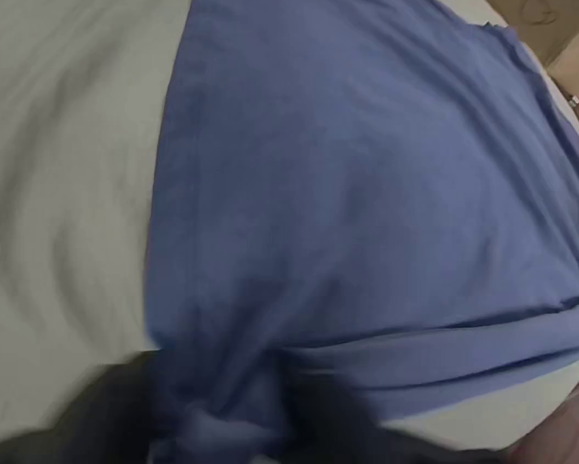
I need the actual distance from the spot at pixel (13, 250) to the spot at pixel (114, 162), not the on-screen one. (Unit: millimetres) about 63 mm
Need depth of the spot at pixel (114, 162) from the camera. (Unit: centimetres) about 12.7 cm
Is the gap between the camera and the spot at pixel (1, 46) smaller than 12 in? yes
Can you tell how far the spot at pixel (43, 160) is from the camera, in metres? about 0.109 m
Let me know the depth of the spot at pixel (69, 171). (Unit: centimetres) about 11.3 cm
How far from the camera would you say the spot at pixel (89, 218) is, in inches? about 4.6 in
